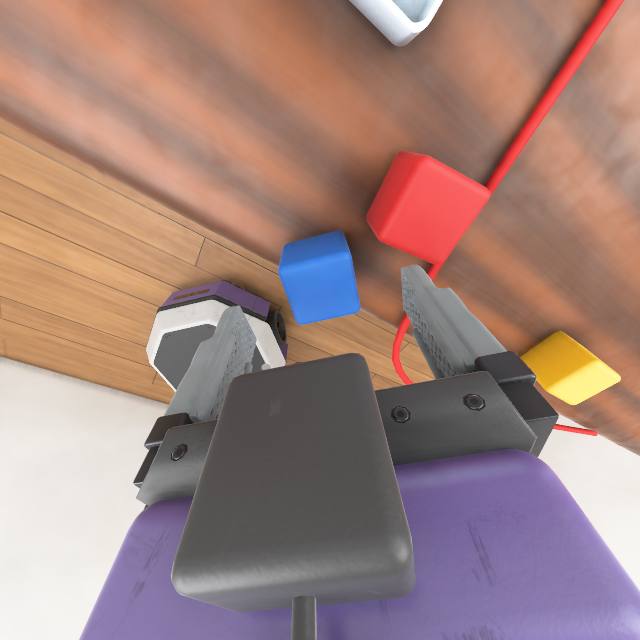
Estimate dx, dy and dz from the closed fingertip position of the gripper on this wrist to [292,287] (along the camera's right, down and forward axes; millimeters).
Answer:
(-20, -14, 18)

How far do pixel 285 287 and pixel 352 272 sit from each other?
0.152 ft

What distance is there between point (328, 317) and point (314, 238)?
0.06 metres

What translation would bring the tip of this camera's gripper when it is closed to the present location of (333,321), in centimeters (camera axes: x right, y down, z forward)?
(5.9, 1.5, 102.0)

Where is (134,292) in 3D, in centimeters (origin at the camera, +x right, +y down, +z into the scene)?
(-75.4, -11.2, 105.7)

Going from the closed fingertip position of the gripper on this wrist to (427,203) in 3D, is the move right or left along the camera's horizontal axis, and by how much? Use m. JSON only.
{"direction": "right", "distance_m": 0.059}

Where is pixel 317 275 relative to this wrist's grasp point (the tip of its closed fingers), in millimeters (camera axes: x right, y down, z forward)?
(-3, -21, 14)

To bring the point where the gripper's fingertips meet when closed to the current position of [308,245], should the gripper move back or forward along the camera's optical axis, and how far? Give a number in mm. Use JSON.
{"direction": "forward", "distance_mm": 31}

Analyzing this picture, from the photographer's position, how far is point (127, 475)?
1.17m

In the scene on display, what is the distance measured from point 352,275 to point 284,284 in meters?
0.05

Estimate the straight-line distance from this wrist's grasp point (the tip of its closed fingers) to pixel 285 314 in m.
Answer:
1.00

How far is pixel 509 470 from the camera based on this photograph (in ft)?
0.17

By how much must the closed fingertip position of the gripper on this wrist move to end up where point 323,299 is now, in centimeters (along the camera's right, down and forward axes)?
(0.1, -0.6, 2.5)

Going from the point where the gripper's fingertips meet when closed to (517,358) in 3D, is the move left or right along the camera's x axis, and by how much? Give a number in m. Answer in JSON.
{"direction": "right", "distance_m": 0.059}

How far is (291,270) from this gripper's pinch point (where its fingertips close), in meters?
0.03

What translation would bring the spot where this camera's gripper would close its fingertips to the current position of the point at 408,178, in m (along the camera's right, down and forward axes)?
(0.047, -0.069, -0.015)

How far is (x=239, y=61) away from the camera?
147mm

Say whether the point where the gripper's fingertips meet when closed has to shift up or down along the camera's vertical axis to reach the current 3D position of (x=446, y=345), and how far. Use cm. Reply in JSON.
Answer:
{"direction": "down", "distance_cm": 1.8}

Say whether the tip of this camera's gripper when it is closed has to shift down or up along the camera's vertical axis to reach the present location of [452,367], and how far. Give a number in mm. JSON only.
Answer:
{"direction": "down", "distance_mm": 25}

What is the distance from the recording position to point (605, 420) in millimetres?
379
